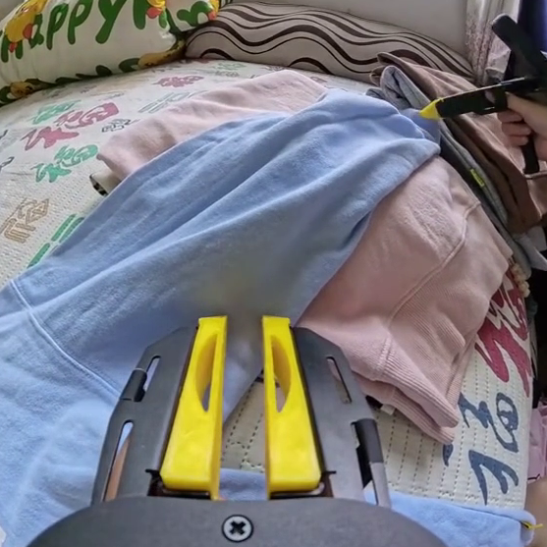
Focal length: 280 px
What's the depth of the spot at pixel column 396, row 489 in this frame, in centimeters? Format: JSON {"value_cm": 13.9}
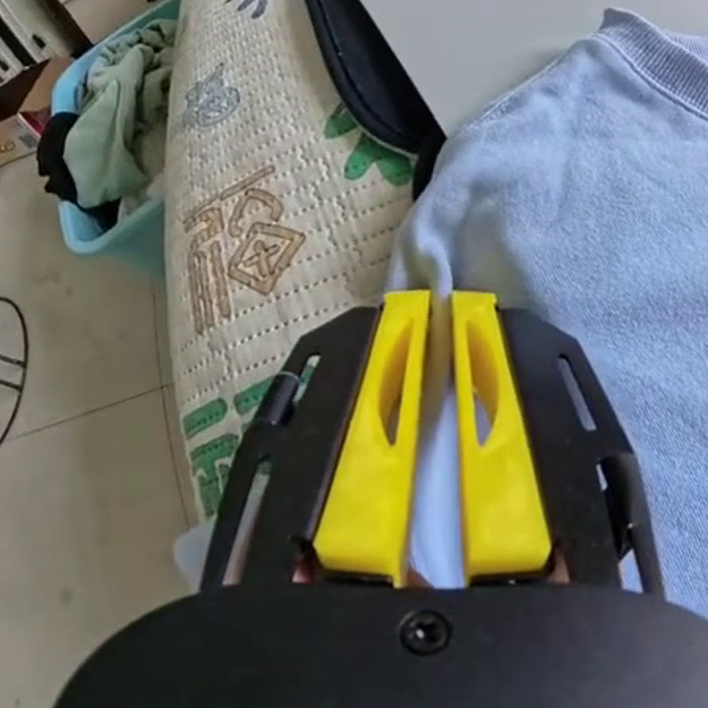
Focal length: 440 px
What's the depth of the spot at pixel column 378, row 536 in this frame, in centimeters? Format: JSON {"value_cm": 6.9}
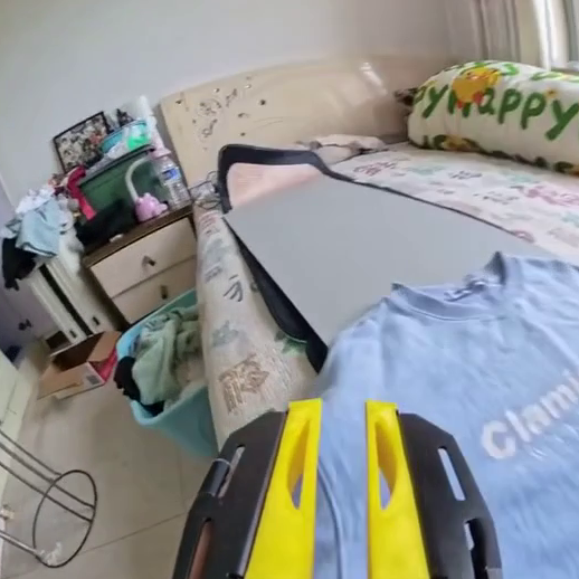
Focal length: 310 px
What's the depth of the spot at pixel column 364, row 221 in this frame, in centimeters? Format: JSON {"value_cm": 69.3}
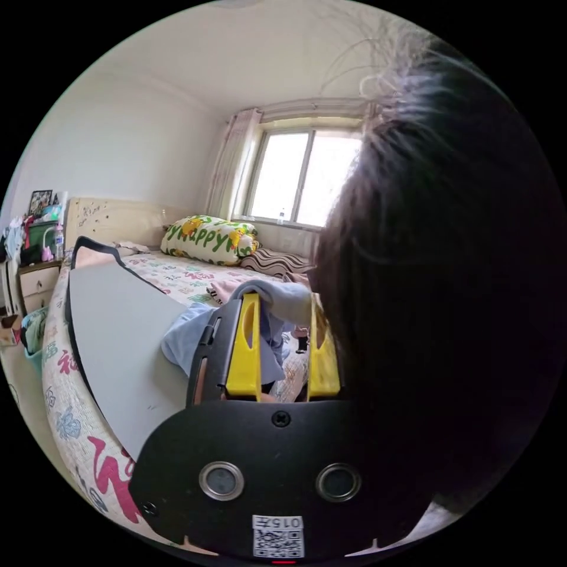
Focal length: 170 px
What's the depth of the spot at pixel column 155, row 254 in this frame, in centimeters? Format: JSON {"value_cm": 138.0}
